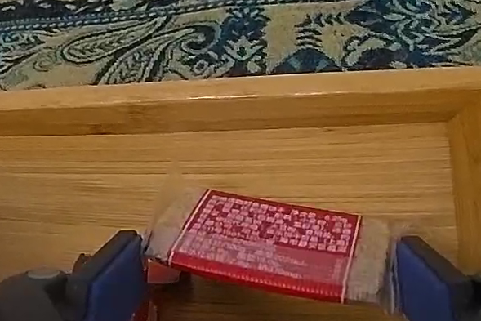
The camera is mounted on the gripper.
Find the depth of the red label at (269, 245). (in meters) 0.151 m
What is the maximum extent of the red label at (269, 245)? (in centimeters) 4.5 cm
